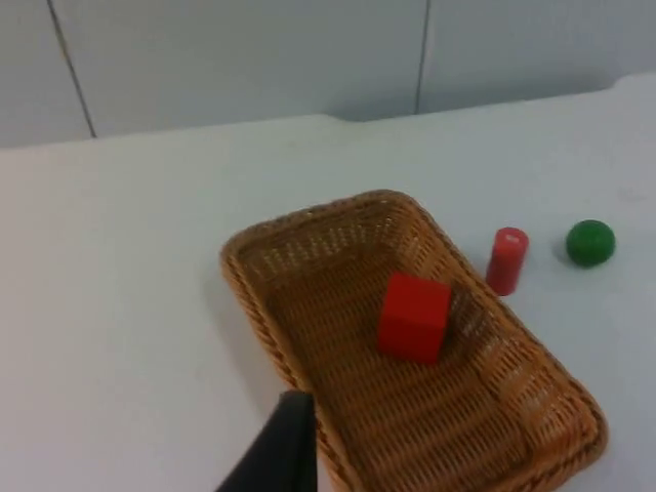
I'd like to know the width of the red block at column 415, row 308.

Looks like 4.9 cm.

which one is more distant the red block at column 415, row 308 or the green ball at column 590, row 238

The green ball.

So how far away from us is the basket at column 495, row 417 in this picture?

48.4 cm.

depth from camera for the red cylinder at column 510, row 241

The red cylinder at column 510, row 241 sits about 55.5 cm away.

